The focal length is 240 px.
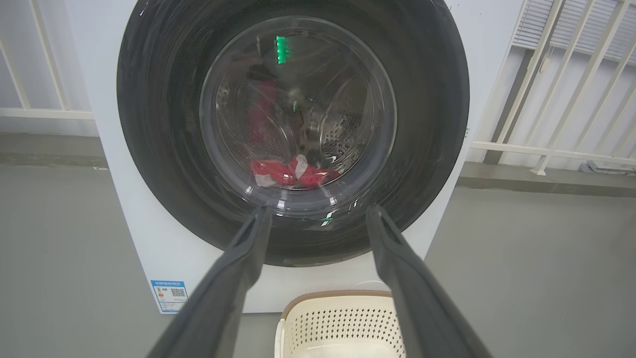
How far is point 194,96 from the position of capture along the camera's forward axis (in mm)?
342

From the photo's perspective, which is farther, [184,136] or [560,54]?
[560,54]

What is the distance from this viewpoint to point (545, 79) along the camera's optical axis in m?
1.114

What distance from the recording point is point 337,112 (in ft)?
1.394

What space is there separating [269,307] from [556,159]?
1.675 m

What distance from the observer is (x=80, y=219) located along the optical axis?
75.2 cm

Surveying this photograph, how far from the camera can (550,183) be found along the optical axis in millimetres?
1234

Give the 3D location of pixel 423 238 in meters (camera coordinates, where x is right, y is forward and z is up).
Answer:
(0.215, 0.496, -0.133)

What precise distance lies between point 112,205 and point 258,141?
717 millimetres

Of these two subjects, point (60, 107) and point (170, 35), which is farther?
point (60, 107)

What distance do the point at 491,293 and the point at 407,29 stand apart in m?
0.778

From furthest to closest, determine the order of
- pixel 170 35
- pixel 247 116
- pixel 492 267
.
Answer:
pixel 492 267 > pixel 247 116 > pixel 170 35

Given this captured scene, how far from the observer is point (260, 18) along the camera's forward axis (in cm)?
30.5

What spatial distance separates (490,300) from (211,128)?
84.4 centimetres

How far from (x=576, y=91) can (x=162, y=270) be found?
1763 millimetres

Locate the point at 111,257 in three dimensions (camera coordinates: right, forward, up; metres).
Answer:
(-0.598, 0.672, -0.238)

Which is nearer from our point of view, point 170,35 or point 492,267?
point 170,35

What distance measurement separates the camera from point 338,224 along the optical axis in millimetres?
430

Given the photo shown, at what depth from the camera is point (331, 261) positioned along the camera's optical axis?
437 millimetres

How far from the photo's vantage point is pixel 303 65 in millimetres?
372

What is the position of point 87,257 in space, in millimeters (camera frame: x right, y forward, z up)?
(-654, 652, -234)

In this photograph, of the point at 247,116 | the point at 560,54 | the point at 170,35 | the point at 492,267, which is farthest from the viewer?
the point at 560,54

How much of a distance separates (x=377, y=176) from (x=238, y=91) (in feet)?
0.904
